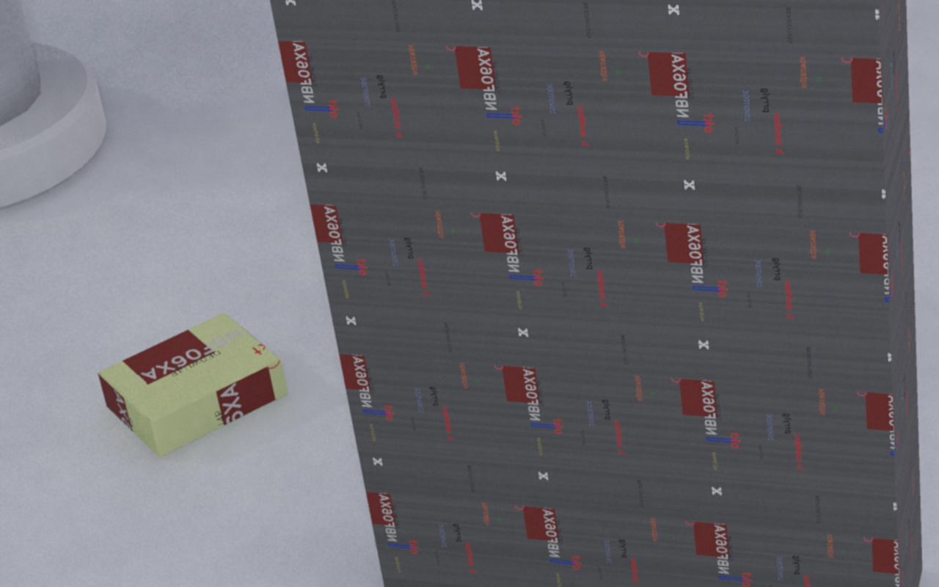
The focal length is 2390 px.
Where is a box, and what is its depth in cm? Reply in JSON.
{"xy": [192, 384], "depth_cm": 110.1}
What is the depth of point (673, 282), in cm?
84.7
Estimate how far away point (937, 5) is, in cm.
135.4
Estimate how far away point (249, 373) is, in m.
1.103
